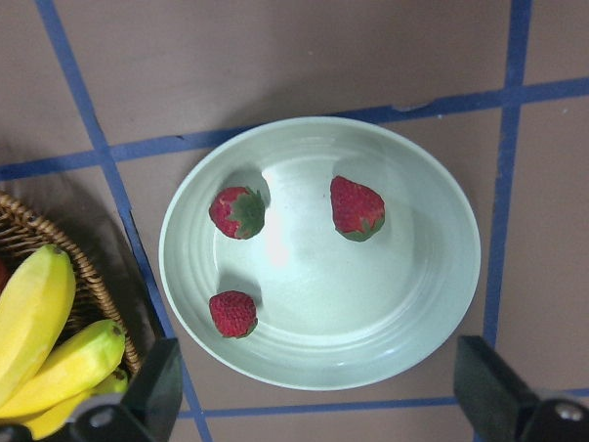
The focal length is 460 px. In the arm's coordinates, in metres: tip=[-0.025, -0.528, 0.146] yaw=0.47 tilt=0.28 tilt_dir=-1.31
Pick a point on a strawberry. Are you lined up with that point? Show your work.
Strawberry: pixel (357, 205)
Where the gripper would land: (320, 195)
Gap right in the image: about 0.021 m
Gap up in the image: about 0.005 m, after correcting for the viewing angle (in raw pixels, the point is below the landing spot)
Image right, in the arm's axes = (cos(yaw), sin(yaw)) = (cos(0.47), sin(0.47)) = (0.892, 0.453)
Image up, in the arm's axes = (-sin(yaw), cos(yaw)) = (-0.453, 0.892)
Move = gap right * image right + gap up * image up = 0.021 * (0.892, 0.453) + 0.005 * (-0.453, 0.892) = (0.016, 0.014) m
New position = tip + move = (-0.025, -0.528) + (0.016, 0.014) = (-0.009, -0.514) m
Distance to move = sqrt(0.016^2 + 0.014^2) = 0.021 m
Lined up (within 0.02 m)? 0.021 >= 0.02, so no
